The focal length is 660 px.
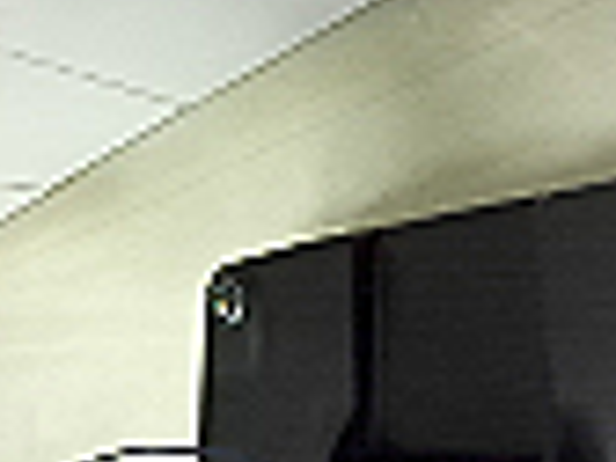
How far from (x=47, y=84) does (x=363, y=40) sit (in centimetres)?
50.0

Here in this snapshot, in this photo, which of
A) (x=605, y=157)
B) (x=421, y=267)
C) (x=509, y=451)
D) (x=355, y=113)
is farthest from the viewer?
(x=355, y=113)

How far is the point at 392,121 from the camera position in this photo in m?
1.01

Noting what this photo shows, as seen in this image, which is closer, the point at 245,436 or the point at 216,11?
the point at 245,436

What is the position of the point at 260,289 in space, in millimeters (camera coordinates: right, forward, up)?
(-58, 792, -71)

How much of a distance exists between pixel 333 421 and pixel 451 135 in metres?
0.46

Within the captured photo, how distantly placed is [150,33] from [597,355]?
69.4cm

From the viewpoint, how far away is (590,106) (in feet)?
2.82

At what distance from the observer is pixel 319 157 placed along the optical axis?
43.06 inches

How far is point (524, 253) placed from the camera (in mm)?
644

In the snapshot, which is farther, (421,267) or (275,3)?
(275,3)

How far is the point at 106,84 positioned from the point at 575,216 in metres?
0.75

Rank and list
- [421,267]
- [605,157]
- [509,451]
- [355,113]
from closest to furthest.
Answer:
[509,451] < [421,267] < [605,157] < [355,113]

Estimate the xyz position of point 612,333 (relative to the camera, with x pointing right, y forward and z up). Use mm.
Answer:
(235, 543, -80)

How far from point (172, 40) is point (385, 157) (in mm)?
359

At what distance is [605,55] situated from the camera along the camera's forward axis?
85.5 centimetres

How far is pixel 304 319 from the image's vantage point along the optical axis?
2.445ft

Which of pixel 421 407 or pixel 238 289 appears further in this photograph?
pixel 238 289

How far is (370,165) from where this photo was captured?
1.03m

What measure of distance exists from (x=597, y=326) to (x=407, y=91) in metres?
0.54

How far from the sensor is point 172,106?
115.6cm

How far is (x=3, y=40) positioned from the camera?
881mm

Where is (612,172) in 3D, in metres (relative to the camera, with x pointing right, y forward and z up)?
(0.362, 0.838, 0.070)
